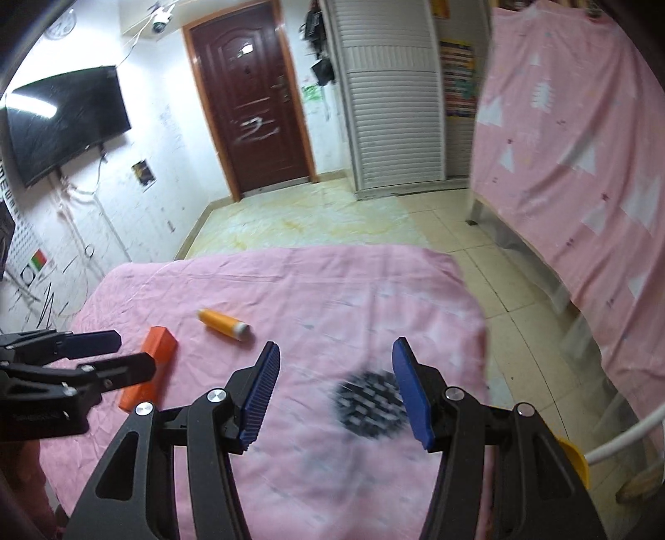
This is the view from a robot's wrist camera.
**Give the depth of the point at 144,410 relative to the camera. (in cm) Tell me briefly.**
6.0 cm, roughly.

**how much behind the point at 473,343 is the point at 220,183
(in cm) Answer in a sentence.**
The gap is 211.6 cm.

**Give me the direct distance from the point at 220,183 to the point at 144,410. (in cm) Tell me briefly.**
269.1 cm

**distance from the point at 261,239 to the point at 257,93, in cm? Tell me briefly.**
Somewhere around 141.1 cm.

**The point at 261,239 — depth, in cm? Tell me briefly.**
Looks like 178.9 cm.

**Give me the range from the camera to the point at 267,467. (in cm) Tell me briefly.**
About 12.7 cm.

